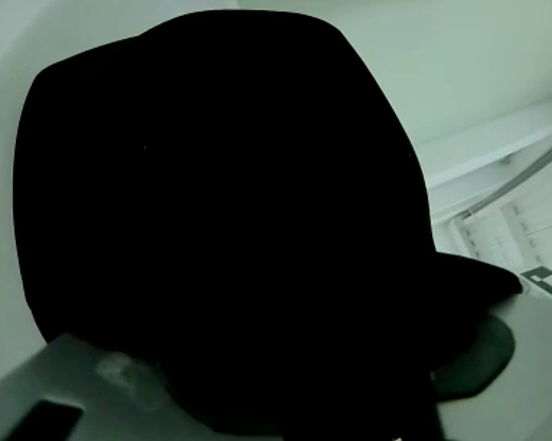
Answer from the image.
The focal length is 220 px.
Query: Which one is closer to the lens, the surface at [446, 179] or the surface at [516, 170], in this image?
Result: the surface at [446, 179]
Query: what is distance of the surface at [515, 54] to the camera
Result: 314 millimeters
Query: how far behind the surface at [529, 218], depth-wise, is the surface at [470, 205]?
Result: 972 millimeters
Query: Please determine how far apart the surface at [515, 54] and the surface at [461, 15] are.
Result: 400 millimeters
Query: What depth does the camera see the surface at [369, 16] at?
Result: 290 millimeters
Query: Work out how far the surface at [461, 15] is from the camera's viewpoint.
Result: 244 millimeters
